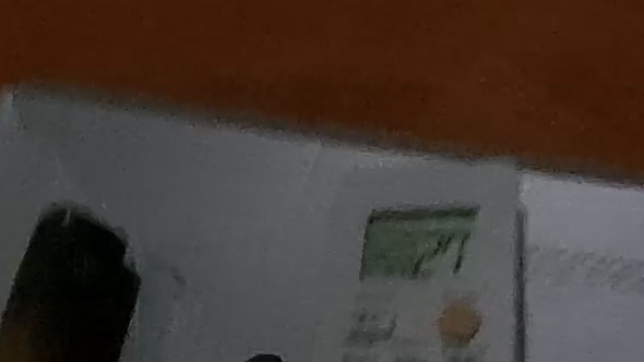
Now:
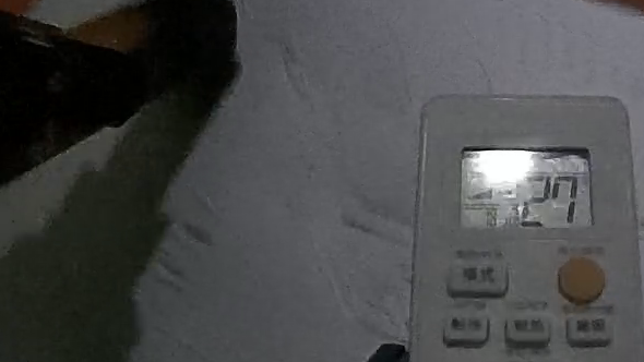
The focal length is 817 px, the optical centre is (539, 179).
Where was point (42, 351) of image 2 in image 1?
out of view
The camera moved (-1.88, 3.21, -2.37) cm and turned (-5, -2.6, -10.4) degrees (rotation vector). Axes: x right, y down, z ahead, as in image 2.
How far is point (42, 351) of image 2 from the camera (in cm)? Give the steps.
In image 1: out of view, so can't triangulate
Estimated depth ≈ 19.5 cm
